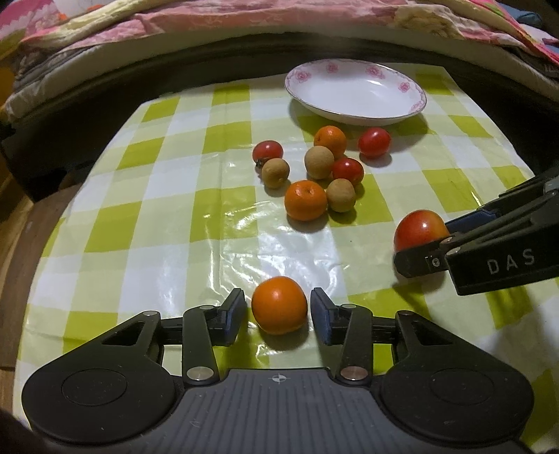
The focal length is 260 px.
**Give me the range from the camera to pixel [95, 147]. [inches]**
18.2

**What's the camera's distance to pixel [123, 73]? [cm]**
35.5

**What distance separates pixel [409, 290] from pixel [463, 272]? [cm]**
8.8

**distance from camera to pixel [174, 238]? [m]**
0.206

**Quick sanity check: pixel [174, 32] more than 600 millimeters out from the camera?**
No.

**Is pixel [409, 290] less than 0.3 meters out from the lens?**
Yes.

